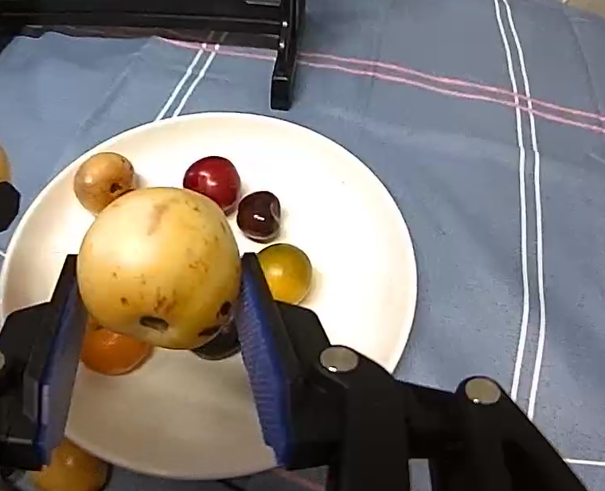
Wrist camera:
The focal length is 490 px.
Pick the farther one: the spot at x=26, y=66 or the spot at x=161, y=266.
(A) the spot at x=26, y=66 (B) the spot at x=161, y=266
A
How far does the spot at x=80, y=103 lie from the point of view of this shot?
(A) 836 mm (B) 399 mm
B
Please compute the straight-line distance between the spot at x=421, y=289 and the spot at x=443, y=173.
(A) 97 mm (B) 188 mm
A
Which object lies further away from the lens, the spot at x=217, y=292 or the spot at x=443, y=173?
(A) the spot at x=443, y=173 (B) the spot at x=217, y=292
A
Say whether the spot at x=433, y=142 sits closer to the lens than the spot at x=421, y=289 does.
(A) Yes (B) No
B
